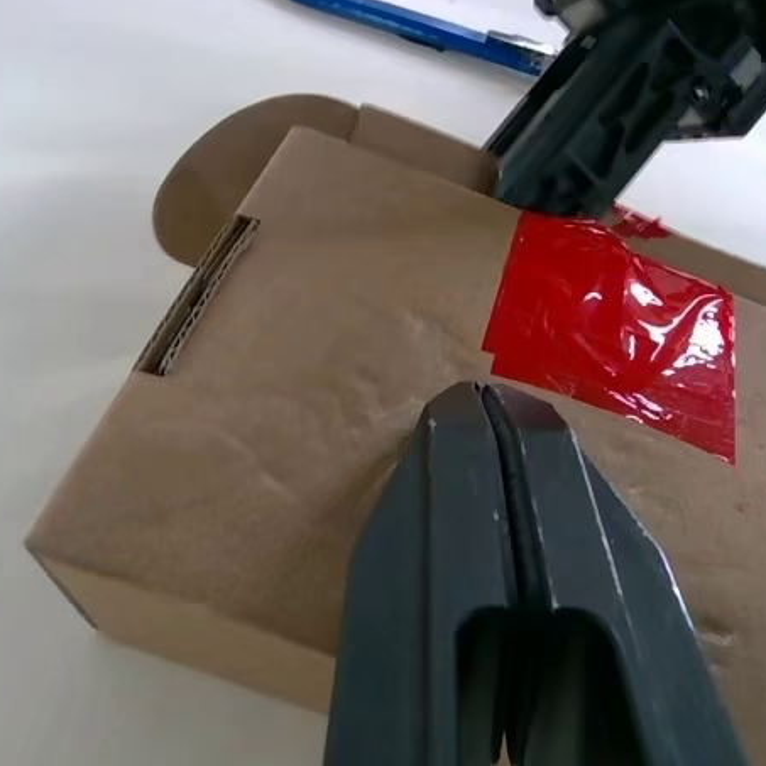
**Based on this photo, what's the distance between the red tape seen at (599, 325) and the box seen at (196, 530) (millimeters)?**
76

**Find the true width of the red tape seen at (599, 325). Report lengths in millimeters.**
47

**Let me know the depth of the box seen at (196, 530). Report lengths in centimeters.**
8.5

